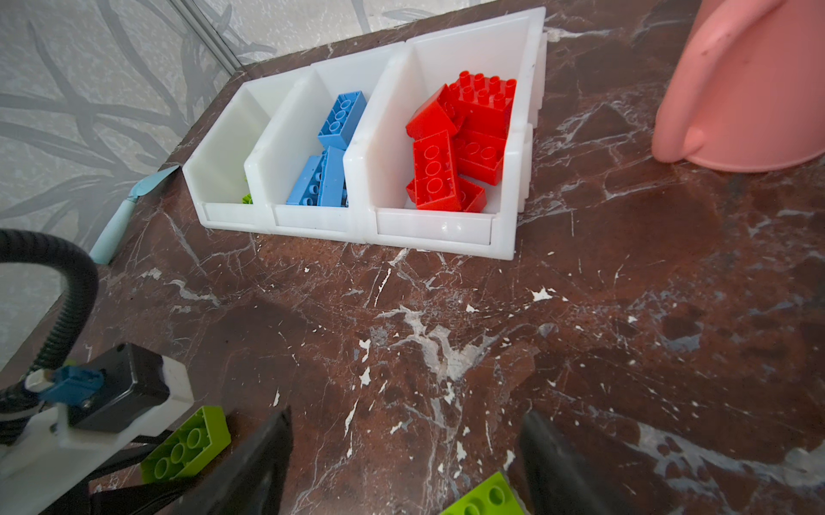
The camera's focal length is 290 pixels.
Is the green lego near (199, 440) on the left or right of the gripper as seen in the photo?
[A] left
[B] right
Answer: A
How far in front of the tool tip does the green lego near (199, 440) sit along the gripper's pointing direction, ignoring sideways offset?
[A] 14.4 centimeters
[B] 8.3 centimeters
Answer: B
